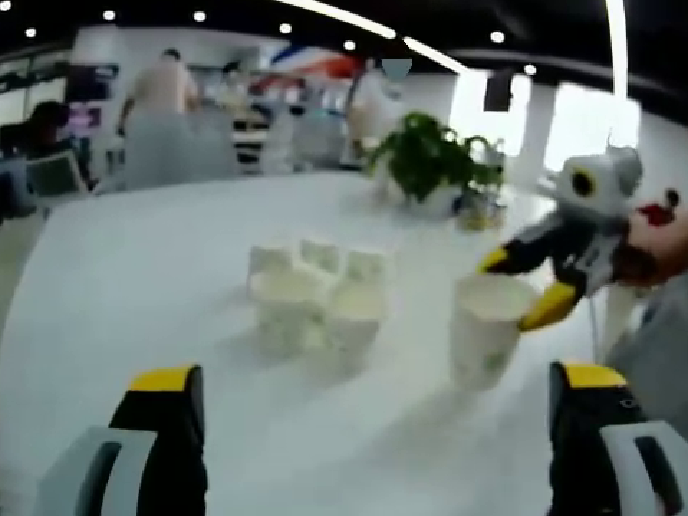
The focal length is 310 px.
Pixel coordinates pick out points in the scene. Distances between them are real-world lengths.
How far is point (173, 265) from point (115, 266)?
117mm

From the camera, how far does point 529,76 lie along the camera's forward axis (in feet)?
13.032

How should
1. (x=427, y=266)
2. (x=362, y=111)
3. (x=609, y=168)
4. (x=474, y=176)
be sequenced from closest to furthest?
(x=609, y=168) → (x=427, y=266) → (x=474, y=176) → (x=362, y=111)

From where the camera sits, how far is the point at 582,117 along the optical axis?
344.6 cm

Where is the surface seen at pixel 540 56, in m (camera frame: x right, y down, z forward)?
(2.857, -2.926, 3.080)

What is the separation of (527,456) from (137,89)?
279.3 cm

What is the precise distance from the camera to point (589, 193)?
201 mm

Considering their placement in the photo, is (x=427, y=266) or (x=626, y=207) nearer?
(x=626, y=207)

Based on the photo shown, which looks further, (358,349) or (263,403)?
(358,349)

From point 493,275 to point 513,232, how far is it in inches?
30.06

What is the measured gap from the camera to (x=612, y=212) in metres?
0.189

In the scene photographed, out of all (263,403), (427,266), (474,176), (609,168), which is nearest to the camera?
(609,168)

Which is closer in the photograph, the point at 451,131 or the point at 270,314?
the point at 270,314

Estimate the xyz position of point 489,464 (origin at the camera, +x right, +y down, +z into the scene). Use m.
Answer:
(0.128, 0.195, 0.213)

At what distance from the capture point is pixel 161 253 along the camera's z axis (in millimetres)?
503

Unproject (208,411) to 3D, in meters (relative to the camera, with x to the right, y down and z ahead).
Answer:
(-0.131, 0.148, 0.247)

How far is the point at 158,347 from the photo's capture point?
1.003ft

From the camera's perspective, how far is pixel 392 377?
322mm

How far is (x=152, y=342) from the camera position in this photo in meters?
0.309

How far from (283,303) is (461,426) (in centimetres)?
21.8

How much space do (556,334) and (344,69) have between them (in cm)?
607.7

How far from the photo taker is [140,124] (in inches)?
32.17

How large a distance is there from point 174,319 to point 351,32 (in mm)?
6254
